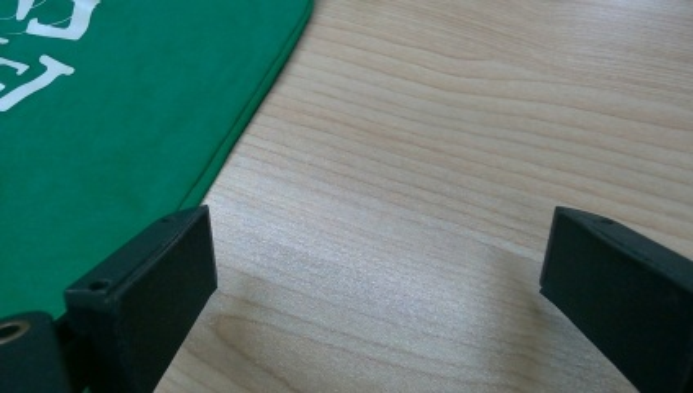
### Please tell me the depth of the shirt @ [123, 115] as seen from the camera. (Unit: centimetres)
13.7 centimetres

### What depth would a depth sensor at the camera report for the surface at [527, 259], in centimetres?
10.9 centimetres

### What's the spatial distance between the shirt @ [123, 115] and the surface at [595, 49], in centimetres?
19.3 centimetres

### Distance between the surface at [223, 74] and the surface at [49, 302] please
(Unit: centimetres)
9.8 centimetres

### the depth at the surface at [219, 123], in centimetres?
13.4 centimetres

### How far does the surface at [599, 234] lie from the point of view of this shot, in centimetres?
7.0 centimetres

